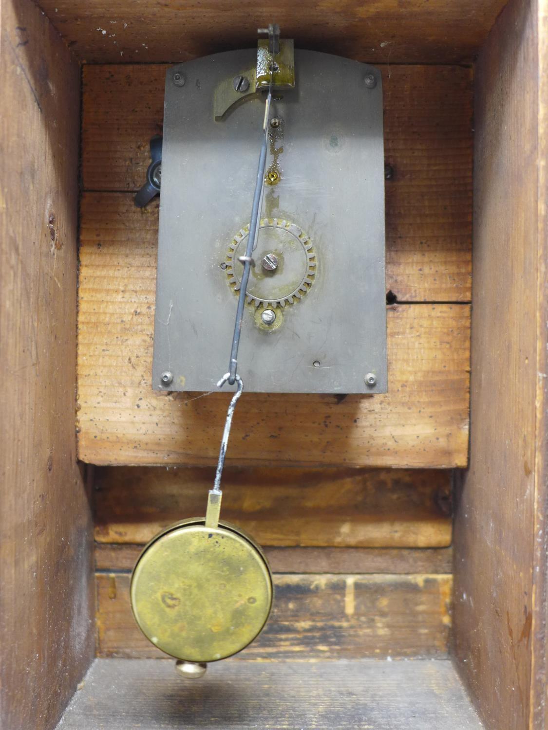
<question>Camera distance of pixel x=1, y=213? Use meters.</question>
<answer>approx. 0.405 meters</answer>
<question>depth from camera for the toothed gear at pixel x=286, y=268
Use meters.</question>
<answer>approx. 0.428 meters</answer>
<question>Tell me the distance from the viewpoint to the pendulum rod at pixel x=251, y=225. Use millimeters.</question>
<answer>approx. 422 millimeters</answer>
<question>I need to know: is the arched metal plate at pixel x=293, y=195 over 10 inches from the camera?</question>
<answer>yes</answer>
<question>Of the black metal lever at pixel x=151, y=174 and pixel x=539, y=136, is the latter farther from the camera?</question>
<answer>no</answer>
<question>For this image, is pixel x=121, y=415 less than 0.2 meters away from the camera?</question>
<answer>no</answer>
